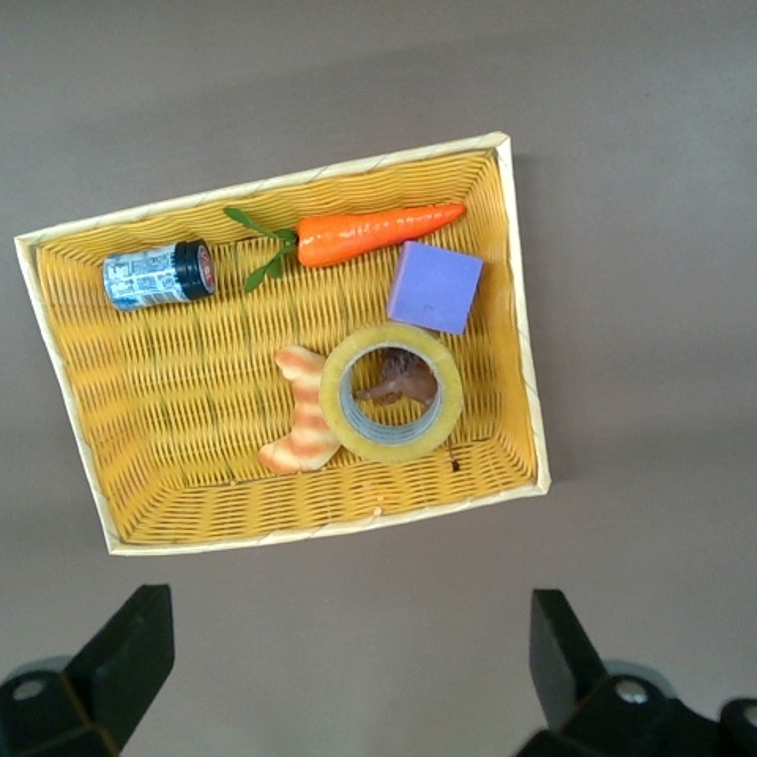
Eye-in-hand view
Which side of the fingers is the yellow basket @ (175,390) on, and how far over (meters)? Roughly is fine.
0.19m to the left to line up with the yellow basket @ (175,390).
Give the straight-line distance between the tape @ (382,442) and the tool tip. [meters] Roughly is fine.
I'd put it at 0.33m.
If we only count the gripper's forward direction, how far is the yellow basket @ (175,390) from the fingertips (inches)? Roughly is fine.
About 16in, forward only.
